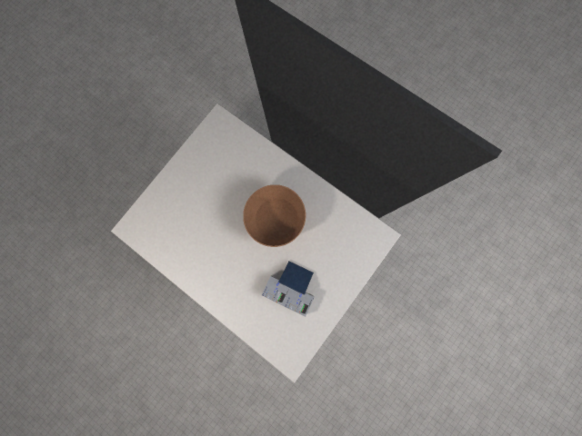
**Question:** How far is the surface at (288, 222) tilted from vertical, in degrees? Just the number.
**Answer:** 90

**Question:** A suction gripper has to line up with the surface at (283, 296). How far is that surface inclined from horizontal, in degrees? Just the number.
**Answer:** 0

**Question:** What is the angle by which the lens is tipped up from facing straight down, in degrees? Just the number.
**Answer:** 8

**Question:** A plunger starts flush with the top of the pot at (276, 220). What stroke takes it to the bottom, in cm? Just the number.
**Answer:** 7.6

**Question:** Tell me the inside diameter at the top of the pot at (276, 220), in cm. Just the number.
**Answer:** 17.3

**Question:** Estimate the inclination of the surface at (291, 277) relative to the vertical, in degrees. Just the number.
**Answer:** 61

